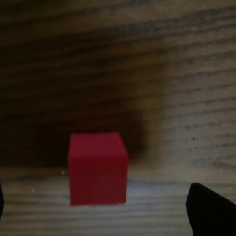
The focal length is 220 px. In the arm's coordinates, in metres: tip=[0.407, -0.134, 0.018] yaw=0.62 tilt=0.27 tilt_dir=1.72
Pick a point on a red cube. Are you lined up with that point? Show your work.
Red cube: pixel (97, 169)
Where the gripper would land: (92, 195)
Offset right in the image ≈ 0.002 m
Offset up in the image ≈ 0.013 m
Image right, in the arm's axes = (cos(yaw), sin(yaw)) = (cos(0.62), sin(0.62)) = (0.814, 0.581)
Image up, in the arm's axes = (-sin(yaw), cos(yaw)) = (-0.581, 0.814)
Move = offset right × image right + offset up × image up = 0.002 × (0.814, 0.581) + 0.013 × (-0.581, 0.814) = (-0.006, 0.012) m
New position = tip + move = (0.407, -0.134) + (-0.006, 0.012) = (0.401, -0.122) m
Distance to move = √((-0.006)² + 0.012²) = 0.013 m
Lined up (within 0.02 m)? 0.013 < 0.02, so yes
